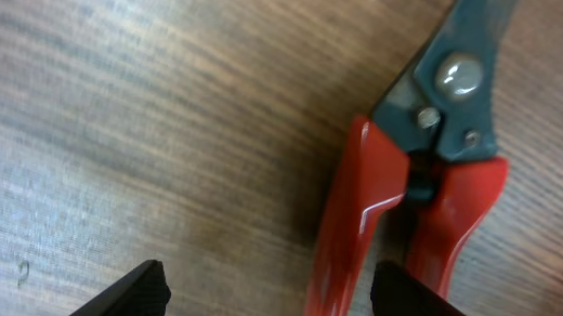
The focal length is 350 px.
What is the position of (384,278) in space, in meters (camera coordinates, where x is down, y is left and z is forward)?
(0.030, -0.025, 0.087)

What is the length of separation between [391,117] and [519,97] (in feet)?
0.167

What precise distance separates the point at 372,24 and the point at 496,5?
3.4cm

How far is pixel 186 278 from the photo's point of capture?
0.387ft

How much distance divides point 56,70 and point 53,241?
0.053 m

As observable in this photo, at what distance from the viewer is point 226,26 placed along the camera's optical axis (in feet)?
0.330

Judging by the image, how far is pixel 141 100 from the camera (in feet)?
0.336

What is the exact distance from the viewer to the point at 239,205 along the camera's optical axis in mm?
114

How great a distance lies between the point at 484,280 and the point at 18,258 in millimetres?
163

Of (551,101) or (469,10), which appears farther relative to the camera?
(551,101)

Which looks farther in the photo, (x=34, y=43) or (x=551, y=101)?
(x=551, y=101)

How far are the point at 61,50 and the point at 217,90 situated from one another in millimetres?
45

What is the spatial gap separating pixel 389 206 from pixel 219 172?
0.052 m

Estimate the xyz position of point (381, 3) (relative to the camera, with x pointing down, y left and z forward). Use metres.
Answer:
(-0.046, -0.030, 0.105)

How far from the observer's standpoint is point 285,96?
108mm

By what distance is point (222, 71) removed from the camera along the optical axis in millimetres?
104

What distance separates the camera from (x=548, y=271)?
5.38 inches

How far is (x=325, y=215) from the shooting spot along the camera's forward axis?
4.32 inches

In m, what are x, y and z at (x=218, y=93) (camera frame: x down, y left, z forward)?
(-0.019, 0.019, 0.105)

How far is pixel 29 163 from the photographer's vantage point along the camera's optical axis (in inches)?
4.04
